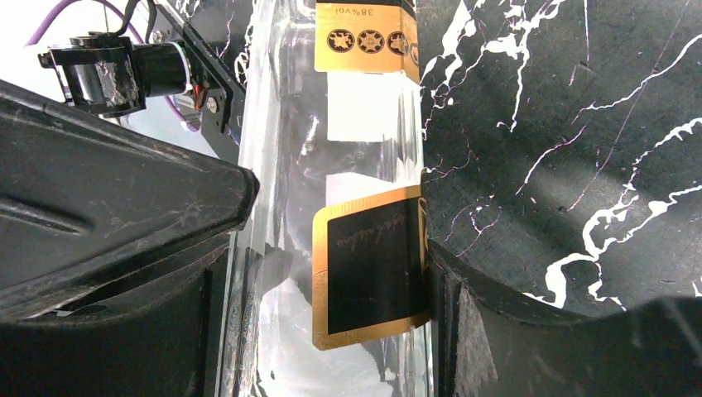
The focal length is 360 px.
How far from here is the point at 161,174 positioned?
0.261 feet

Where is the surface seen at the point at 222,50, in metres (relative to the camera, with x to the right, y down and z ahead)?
(-0.146, -0.172, 0.402)

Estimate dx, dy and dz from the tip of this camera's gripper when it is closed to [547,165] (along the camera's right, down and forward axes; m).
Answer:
(0.119, -0.038, 0.053)

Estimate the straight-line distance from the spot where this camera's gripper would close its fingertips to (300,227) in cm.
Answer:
3.5

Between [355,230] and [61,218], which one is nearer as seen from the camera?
[61,218]

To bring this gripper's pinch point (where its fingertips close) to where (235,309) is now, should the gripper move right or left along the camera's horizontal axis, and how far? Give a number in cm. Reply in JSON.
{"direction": "left", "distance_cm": 3.1}

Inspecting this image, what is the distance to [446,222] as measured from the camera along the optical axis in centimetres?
26.4

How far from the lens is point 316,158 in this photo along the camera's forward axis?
11.9cm

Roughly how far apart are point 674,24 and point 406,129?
0.129m

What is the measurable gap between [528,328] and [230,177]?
66mm

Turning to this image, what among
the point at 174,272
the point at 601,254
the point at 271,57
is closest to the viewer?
the point at 174,272

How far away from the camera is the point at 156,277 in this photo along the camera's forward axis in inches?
3.84

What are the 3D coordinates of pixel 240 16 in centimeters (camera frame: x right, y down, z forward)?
(-11.2, -18.7, 36.0)

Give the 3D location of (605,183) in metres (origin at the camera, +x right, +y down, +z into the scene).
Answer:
(0.132, -0.010, 0.184)

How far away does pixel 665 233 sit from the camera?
17.4 cm

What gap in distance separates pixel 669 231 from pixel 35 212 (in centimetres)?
24.1

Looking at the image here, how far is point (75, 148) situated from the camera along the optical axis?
0.261ft

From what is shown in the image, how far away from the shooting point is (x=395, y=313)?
0.356 feet

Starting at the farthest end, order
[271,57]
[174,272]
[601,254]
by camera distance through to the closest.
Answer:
[601,254] → [271,57] → [174,272]

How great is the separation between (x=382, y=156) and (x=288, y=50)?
5.0 centimetres

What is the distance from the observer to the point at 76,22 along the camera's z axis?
62.1 cm

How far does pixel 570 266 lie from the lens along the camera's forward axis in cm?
21.1

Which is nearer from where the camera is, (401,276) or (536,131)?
(401,276)

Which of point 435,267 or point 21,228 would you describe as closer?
point 21,228

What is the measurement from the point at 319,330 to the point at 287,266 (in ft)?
0.074

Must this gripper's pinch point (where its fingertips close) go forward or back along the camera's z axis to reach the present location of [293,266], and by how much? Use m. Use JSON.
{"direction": "back", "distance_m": 0.033}

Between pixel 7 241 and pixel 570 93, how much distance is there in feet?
0.730
